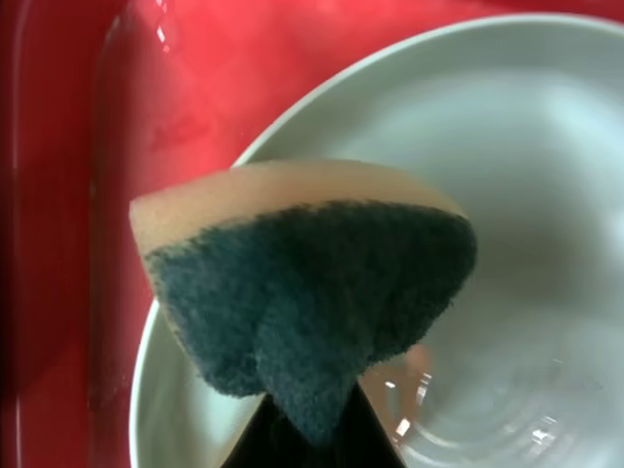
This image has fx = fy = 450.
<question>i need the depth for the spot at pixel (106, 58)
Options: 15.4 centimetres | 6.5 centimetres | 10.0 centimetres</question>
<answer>10.0 centimetres</answer>
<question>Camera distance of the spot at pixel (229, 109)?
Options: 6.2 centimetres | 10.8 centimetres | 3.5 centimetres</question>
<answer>10.8 centimetres</answer>
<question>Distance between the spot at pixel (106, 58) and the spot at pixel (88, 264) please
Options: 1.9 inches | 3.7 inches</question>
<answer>1.9 inches</answer>
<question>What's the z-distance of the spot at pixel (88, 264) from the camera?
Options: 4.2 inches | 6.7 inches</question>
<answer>4.2 inches</answer>
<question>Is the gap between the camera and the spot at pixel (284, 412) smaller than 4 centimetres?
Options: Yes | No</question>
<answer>No</answer>
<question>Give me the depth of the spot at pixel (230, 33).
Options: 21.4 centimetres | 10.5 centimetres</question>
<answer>10.5 centimetres</answer>
